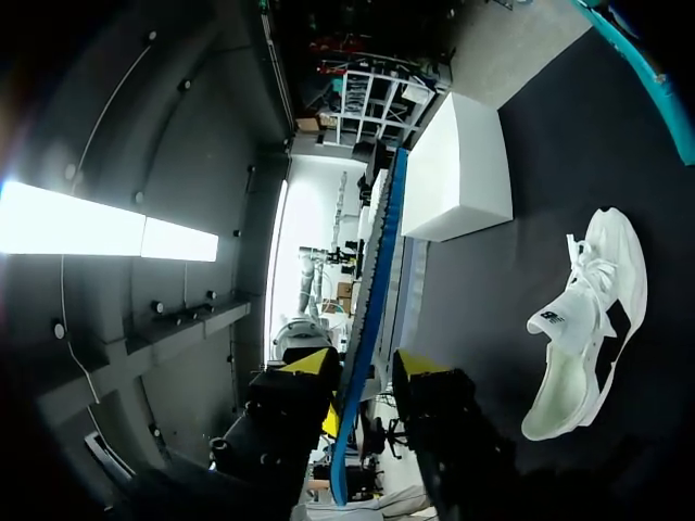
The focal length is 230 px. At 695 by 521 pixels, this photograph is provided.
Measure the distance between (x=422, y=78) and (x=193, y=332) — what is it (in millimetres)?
4623

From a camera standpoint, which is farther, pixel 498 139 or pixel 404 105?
pixel 404 105

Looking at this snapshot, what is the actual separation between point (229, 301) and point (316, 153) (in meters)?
3.723

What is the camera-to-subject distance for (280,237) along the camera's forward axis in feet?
14.976

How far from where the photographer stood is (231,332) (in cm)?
430.1

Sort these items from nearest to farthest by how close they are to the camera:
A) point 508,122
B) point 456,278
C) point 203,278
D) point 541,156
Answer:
point 541,156 < point 508,122 < point 456,278 < point 203,278

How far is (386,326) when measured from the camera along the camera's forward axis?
4.506 ft

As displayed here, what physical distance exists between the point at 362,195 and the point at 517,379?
366.2 cm

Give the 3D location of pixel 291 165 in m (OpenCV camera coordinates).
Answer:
(-1.612, -2.266, 4.553)

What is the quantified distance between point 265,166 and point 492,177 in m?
5.182

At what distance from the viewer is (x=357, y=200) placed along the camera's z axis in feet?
14.580

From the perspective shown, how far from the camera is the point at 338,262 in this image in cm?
169.5

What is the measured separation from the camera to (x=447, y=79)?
209.2 cm

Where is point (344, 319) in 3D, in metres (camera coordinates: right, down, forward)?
(-0.382, 1.052, 4.476)

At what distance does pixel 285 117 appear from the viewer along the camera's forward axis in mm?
3876

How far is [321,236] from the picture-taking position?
4.531m
